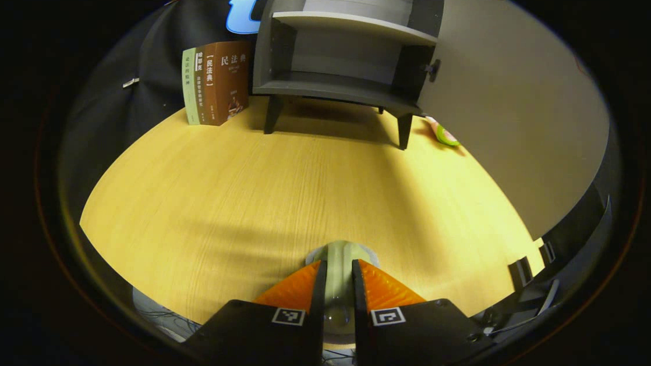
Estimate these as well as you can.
The cabinet at [339, 51] to point [318, 106], how far (m)? Reply in plain English. Somewhere around 0.229 m.
Point [370, 299] to point [228, 95], how far (m)? Reply in plain English. Somewhere around 0.541 m.
Point [219, 99] to point [202, 165], how far (m)? Reply in plain English. Somewhere around 0.217 m.
